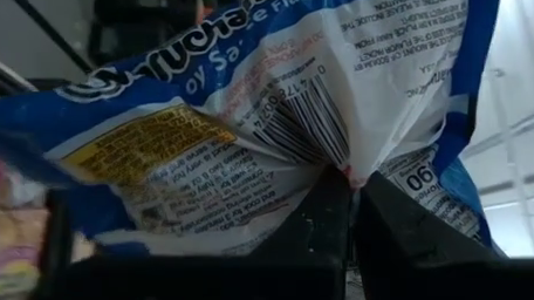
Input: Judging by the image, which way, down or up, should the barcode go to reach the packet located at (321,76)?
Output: up
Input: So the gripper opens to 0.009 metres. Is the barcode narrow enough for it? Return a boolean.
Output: false
